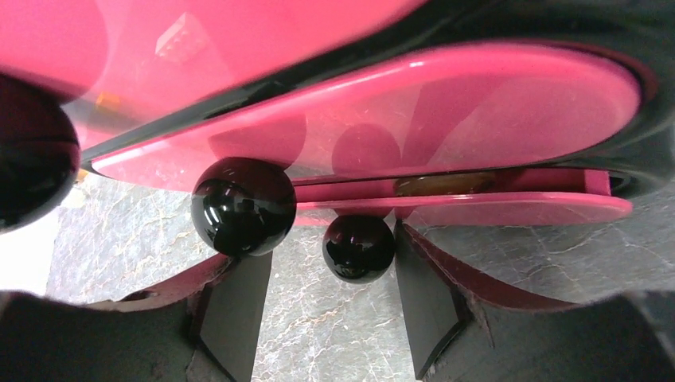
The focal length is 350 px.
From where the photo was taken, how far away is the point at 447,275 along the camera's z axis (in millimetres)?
89

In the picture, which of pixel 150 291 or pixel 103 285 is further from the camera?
pixel 103 285

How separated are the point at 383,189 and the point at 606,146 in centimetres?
6.4

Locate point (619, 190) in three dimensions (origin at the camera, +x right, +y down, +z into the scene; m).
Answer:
(0.083, 0.000, 0.099)

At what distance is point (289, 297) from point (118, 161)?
13.2 cm

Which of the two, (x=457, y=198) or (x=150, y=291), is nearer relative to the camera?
(x=150, y=291)

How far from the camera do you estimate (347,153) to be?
0.089 m

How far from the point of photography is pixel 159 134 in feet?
0.298

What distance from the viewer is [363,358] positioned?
0.173m

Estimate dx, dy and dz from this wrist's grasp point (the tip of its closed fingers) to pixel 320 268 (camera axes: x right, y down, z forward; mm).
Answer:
(-7, 28, 53)

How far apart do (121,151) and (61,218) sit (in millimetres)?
657

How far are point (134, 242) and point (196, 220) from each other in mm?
342

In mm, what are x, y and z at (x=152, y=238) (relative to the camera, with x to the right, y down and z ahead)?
(-190, 48, 354)

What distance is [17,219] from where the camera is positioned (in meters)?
0.062

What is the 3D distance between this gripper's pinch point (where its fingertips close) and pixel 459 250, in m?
0.058

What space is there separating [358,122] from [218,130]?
0.112 feet

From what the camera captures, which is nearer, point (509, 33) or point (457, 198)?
point (509, 33)

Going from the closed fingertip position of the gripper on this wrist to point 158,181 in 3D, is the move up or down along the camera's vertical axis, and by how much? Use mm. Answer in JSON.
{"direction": "up", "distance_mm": 21}

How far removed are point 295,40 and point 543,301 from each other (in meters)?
0.066

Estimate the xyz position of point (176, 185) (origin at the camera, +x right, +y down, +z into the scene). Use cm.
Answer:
(-6.6, -0.3, 14.2)

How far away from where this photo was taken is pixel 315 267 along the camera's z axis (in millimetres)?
205

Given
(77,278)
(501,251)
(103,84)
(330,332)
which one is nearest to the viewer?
(103,84)

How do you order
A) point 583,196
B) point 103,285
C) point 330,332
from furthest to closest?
point 103,285 → point 330,332 → point 583,196

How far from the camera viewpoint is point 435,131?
71 millimetres

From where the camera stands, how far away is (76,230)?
0.532 m

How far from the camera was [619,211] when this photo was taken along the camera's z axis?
0.092 meters

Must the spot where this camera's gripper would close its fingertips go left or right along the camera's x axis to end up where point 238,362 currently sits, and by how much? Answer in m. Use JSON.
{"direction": "left", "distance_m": 0.027}
